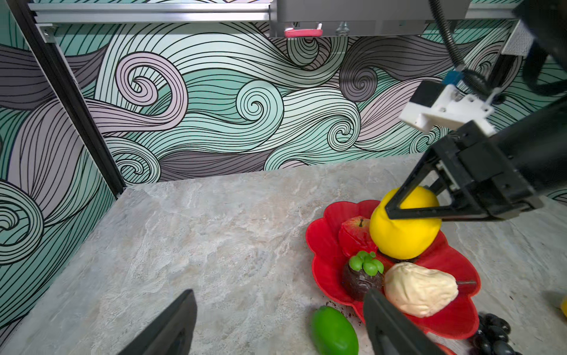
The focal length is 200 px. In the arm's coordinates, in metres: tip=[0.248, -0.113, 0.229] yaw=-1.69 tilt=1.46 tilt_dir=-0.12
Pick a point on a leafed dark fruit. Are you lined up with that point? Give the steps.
Leafed dark fruit: pixel (365, 277)
Spot straight below the gripper: below the image
Gap right in the image ≈ 0.127 m
Gap up in the image ≈ 0.121 m
Image right, in the arm's axes = (cos(yaw), sin(yaw)) = (cos(-1.69), sin(-1.69)) = (-0.119, -0.993)
Image up, in the arm's axes = (-sin(yaw), cos(yaw)) = (0.993, -0.119)
Move = gap right * image right + gap up * image up = 0.127 * (-0.119, -0.993) + 0.121 * (0.993, -0.119) = (0.105, -0.141) m
New position = tip + move = (0.248, -0.113) + (0.105, -0.141) = (0.353, -0.254) m
Length of the move = sqrt(0.105^2 + (-0.141)^2) = 0.176 m
Lined up (within 0.02 m)? 0.176 >= 0.02, so no
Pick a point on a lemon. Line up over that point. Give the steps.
Lemon: pixel (405, 234)
Spot straight below the gripper: below the image
Gap right in the image ≈ 0.138 m
Gap up in the image ≈ 0.099 m
Image right, in the arm's axes = (cos(yaw), sin(yaw)) = (cos(-1.69), sin(-1.69)) = (-0.119, -0.993)
Image up, in the arm's axes = (-sin(yaw), cos(yaw)) = (0.993, -0.119)
Move = gap right * image right + gap up * image up = 0.138 * (-0.119, -0.993) + 0.099 * (0.993, -0.119) = (0.082, -0.149) m
New position = tip + move = (0.248, -0.113) + (0.082, -0.149) = (0.330, -0.262) m
Length of the move = sqrt(0.082^2 + (-0.149)^2) = 0.170 m
Lined up already (within 0.02 m)? 0.170 >= 0.02, so no
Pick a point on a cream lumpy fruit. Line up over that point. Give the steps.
Cream lumpy fruit: pixel (420, 289)
Spot straight below the gripper: below the image
Gap right in the image ≈ 0.187 m
Gap up in the image ≈ 0.096 m
Image right, in the arm's axes = (cos(yaw), sin(yaw)) = (cos(-1.69), sin(-1.69)) = (-0.119, -0.993)
Image up, in the arm's axes = (-sin(yaw), cos(yaw)) = (0.993, -0.119)
Move = gap right * image right + gap up * image up = 0.187 * (-0.119, -0.993) + 0.096 * (0.993, -0.119) = (0.073, -0.197) m
New position = tip + move = (0.248, -0.113) + (0.073, -0.197) = (0.321, -0.310) m
Length of the move = sqrt(0.073^2 + (-0.197)^2) = 0.210 m
Lined up already (within 0.02 m)? 0.210 >= 0.02, so no
